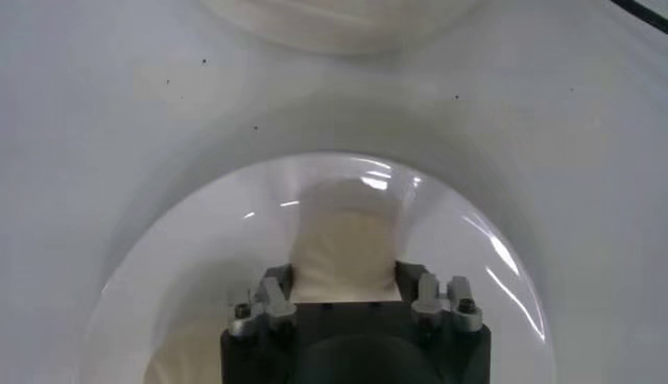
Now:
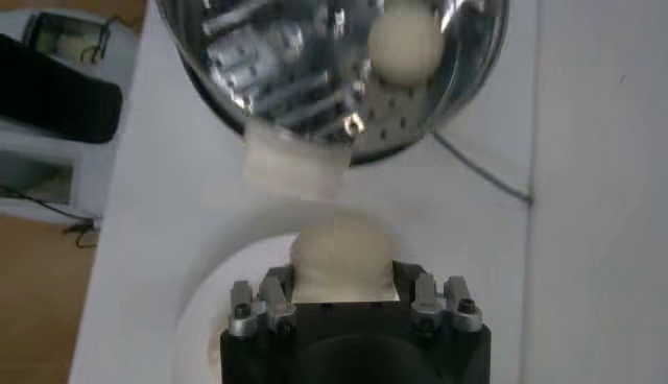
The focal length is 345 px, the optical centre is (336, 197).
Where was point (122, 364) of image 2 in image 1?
out of view
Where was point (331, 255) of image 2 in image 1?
moved
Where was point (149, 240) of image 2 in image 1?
[41, 175]
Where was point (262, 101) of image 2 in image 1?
out of view
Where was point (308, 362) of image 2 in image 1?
on the gripper
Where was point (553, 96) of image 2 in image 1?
out of view
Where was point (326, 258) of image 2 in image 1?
moved
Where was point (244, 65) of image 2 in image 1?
out of view
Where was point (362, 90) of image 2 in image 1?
out of view
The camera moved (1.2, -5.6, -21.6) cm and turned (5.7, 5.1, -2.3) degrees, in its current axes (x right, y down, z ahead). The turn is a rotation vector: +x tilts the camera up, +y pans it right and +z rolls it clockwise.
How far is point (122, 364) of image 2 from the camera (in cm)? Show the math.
Same point in image 1: out of view, so can't triangulate
Depth ≈ 41.2 cm
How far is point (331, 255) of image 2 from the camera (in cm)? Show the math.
Same point in image 1: it moved, so can't triangulate
Depth ≈ 22.0 cm
